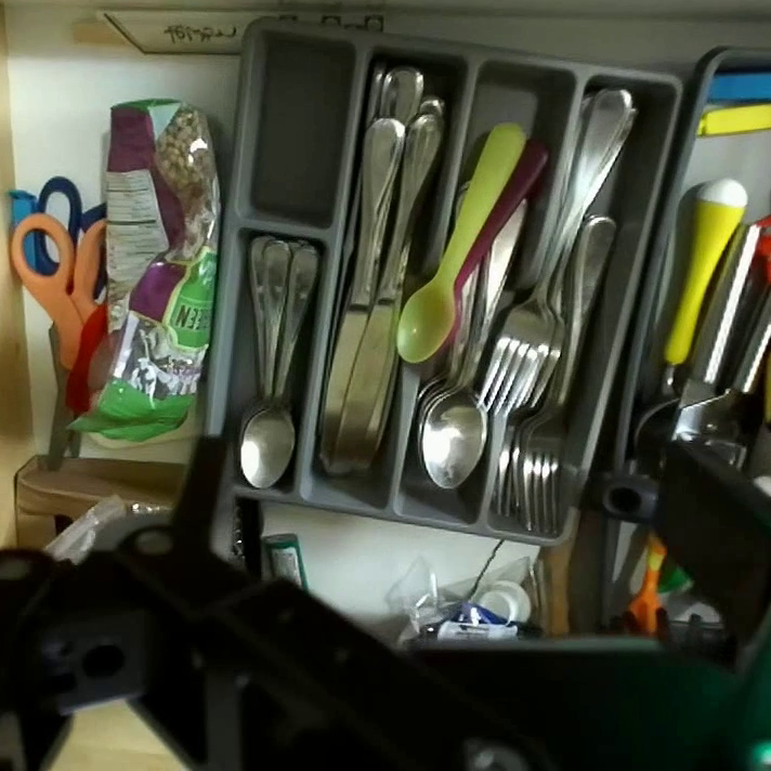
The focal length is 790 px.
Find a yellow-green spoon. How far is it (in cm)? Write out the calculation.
Pixel: (428, 314)
Edges: (408, 362), (511, 123)
Apparent span = √((511 - 408)² + (362 - 123)²) = 260 px
Physical span ≈ 15.9 cm
Distance from the camera = focal length × physical span / apparent span = 790 × 15.9 / 260 = 48.3 cm
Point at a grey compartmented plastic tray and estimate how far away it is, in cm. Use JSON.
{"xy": [308, 63], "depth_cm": 48.7}
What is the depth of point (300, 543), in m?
0.603
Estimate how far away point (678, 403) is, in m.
0.500
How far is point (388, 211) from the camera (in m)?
0.504
